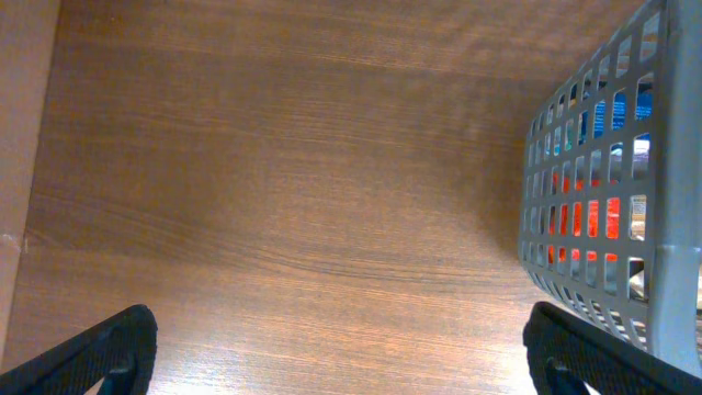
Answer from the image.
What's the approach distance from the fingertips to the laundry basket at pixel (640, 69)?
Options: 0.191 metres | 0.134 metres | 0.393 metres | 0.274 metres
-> 0.134 metres
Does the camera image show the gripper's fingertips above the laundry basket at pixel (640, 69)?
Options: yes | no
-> no
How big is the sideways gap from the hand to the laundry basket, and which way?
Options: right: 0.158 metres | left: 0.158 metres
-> right: 0.158 metres
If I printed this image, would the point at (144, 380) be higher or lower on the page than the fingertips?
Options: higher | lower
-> lower
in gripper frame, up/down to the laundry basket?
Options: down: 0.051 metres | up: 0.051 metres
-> up: 0.051 metres
